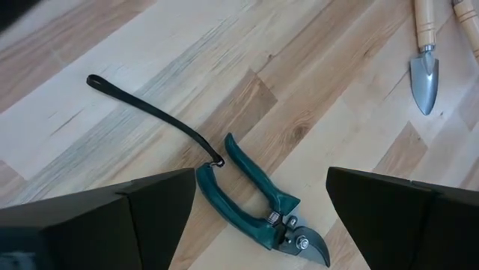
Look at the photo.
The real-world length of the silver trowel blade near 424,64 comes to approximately 2.8 in.
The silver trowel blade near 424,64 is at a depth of 11.2 in.
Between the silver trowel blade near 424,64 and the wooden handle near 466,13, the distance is 3.9 in.
